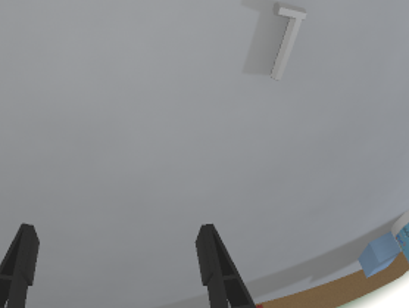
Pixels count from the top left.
Prompt: How much distance separates the camera from the hex key near (289, 34)? Answer in a sentence.
Response: It's about 0.147 m away.

Prompt: quick check: the block near (378, 254) or the spot at pixel (175, 132) closer to cam? Tell me briefly.
Response: Closer: the spot at pixel (175, 132)

Prompt: Which one is closer to the lens, the spot at pixel (247, 206) or the spot at pixel (35, 127), in this image? Answer in a sentence.
Response: The spot at pixel (35, 127) sits closer.

Prompt: Would the spot at pixel (147, 65) be more than 0.2 m from the camera in this shot? Return a boolean.
Response: False

Prompt: Could you tell me how far apart the hex key near (289, 34) and the spot at pixel (43, 28) really are? Tell me briefly.
Response: approx 0.118 m

Prompt: what's the gap in depth from the spot at pixel (43, 28) to the spot at pixel (49, 242)
Tell me briefly.
Response: 0.114 m farther.

Prompt: Report the depth value at the spot at pixel (38, 156). Tell me briefly.
Response: 0.166 m, roughly.

